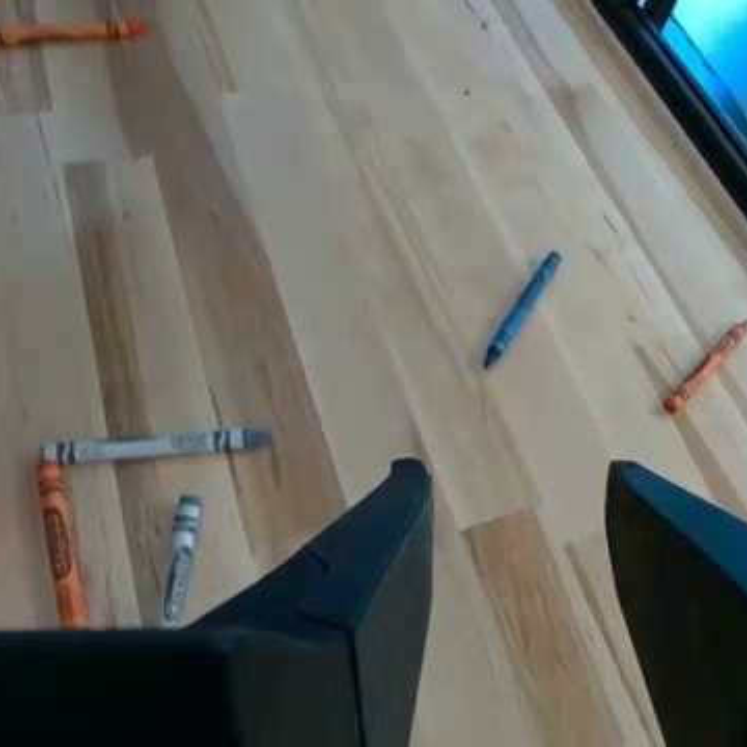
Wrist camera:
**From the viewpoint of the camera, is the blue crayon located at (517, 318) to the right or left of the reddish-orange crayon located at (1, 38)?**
Right.

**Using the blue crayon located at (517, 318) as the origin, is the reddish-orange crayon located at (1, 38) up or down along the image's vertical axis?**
Up.

